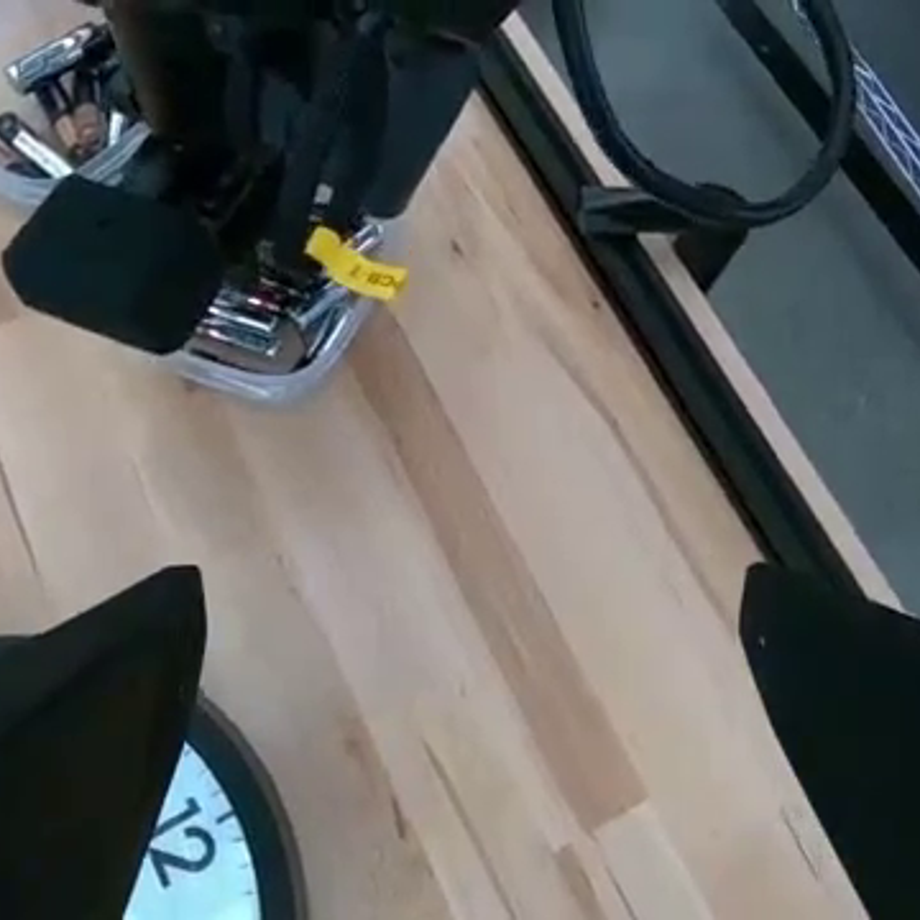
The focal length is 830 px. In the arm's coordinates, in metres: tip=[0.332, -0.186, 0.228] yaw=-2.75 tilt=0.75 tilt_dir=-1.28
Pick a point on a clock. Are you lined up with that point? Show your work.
Clock: at (218, 872)
Spot straight below the gripper: (374, 730)
Gap right in the picture ≈ -0.052 m
Gap up in the picture ≈ -0.047 m
Picture right, in the arm's axes = (cos(yaw), sin(yaw)) = (cos(-2.75), sin(-2.75)) = (-0.924, -0.382)
Picture up, in the arm's axes = (-sin(yaw), cos(yaw)) = (0.382, -0.924)
Move = gap right × picture right + gap up × picture up = -0.052 × (-0.924, -0.382) + (-0.047) × (0.382, -0.924) = (0.030, 0.063) m
New position = tip + move = (0.332, -0.186) + (0.030, 0.063) = (0.362, -0.123) m
Distance to move = √(0.030² + 0.063²) = 0.070 m
Lined up (within 0.02 m)? 0.070 ≥ 0.02, so no
